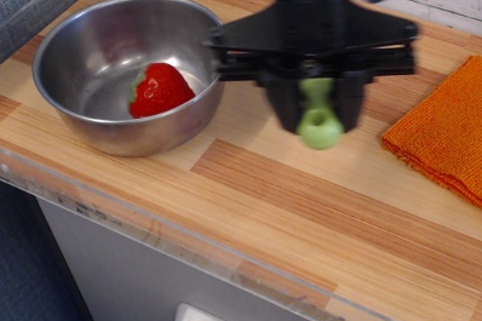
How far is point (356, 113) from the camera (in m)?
0.387
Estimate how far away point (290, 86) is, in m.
0.369
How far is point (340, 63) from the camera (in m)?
0.369
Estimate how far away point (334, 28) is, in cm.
34.1
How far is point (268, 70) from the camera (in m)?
0.364
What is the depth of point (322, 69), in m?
0.373
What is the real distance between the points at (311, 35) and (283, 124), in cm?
6.7
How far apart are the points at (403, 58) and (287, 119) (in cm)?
7.1
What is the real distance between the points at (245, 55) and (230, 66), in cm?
1.0
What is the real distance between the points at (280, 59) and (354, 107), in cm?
4.6
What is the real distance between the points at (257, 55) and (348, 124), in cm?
6.2
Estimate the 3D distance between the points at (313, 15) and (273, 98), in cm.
6.0
